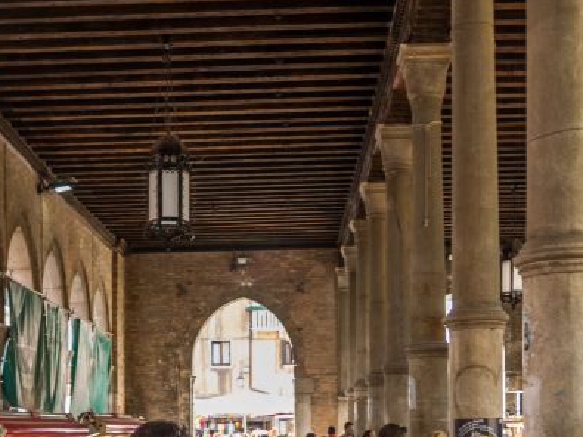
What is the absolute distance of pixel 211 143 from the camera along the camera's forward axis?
18839 millimetres

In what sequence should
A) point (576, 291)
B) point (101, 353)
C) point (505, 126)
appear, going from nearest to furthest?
point (576, 291) → point (505, 126) → point (101, 353)

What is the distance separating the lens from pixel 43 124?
1782cm

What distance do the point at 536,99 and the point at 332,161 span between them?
1436cm

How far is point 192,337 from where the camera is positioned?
29.8 metres

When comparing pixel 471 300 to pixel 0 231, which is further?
pixel 0 231

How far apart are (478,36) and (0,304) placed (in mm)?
10511

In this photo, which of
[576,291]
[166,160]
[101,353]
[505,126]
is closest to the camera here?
[576,291]

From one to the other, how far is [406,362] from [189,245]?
1568 cm

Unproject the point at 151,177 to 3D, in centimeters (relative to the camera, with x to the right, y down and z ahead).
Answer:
(-134, -39, 1224)

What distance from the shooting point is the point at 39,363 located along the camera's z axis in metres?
19.8

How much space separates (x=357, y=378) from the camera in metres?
21.5

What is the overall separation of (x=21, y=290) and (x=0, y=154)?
215 cm

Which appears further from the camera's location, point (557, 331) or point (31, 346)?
point (31, 346)

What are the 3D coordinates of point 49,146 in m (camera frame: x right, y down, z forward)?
(-3.63, -1.07, 19.17)

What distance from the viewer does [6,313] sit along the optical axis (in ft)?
58.4

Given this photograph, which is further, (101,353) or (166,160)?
(101,353)

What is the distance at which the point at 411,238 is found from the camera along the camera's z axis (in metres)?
13.3

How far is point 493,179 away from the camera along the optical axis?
9.04 m

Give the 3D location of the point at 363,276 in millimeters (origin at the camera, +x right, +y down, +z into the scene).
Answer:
(1152, 932, 20447)

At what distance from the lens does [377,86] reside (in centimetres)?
1589

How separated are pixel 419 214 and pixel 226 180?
372 inches

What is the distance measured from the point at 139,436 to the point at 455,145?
4668 mm
